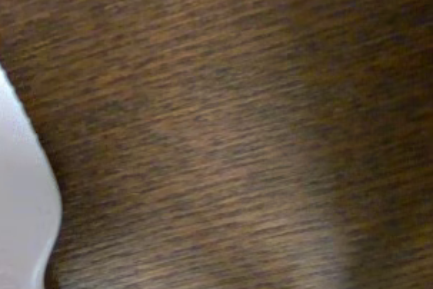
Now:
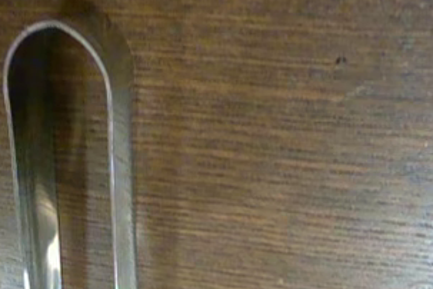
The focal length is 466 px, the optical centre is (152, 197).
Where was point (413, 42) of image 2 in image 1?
out of view
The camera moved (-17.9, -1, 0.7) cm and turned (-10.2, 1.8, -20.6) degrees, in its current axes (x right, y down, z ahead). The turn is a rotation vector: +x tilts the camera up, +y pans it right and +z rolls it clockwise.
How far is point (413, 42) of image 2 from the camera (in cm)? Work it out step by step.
Match in image 1: out of view, so can't triangulate
Estimated depth ≈ 9.0 cm
